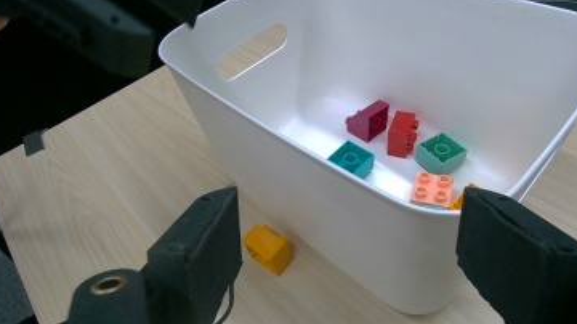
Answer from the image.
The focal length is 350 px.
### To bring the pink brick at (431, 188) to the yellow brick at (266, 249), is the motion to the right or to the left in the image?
left

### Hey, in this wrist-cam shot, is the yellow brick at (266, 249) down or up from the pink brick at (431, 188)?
down

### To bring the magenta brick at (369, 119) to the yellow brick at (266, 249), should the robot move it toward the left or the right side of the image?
left

